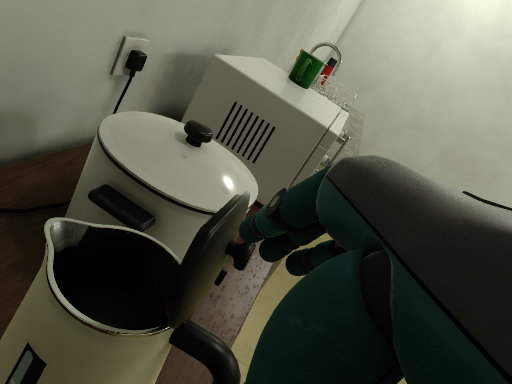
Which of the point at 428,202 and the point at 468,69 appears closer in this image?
the point at 428,202

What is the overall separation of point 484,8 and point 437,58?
0.537m

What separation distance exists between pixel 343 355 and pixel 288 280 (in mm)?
2361

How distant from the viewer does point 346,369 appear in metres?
0.077

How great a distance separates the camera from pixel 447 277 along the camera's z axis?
64 mm

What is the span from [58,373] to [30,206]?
0.395 metres

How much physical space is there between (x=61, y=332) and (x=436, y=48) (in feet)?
13.487

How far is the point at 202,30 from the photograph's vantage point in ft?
3.405

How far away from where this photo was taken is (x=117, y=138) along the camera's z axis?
0.492 metres

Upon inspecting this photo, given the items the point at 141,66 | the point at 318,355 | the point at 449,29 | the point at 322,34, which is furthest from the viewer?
the point at 449,29

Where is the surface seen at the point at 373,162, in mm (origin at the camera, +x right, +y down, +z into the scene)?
(35, -9, 115)

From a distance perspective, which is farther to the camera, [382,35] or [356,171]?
[382,35]

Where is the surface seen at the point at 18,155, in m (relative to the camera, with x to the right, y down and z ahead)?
(-0.423, -0.065, 0.683)

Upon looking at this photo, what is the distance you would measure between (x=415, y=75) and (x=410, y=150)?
0.745m

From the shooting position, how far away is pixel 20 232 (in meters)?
0.549

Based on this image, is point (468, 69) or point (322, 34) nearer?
point (322, 34)

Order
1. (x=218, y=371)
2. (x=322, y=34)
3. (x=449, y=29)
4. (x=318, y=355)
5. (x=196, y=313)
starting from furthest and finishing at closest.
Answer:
(x=449, y=29) → (x=322, y=34) → (x=196, y=313) → (x=218, y=371) → (x=318, y=355)

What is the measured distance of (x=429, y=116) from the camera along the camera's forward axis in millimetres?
3832

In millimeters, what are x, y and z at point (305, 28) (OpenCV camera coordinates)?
(282, -933, 2188)

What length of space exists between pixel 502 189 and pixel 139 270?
170.01 inches

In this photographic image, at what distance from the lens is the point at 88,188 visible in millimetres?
499

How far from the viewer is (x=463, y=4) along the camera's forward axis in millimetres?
3478

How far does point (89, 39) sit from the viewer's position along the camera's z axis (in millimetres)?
668
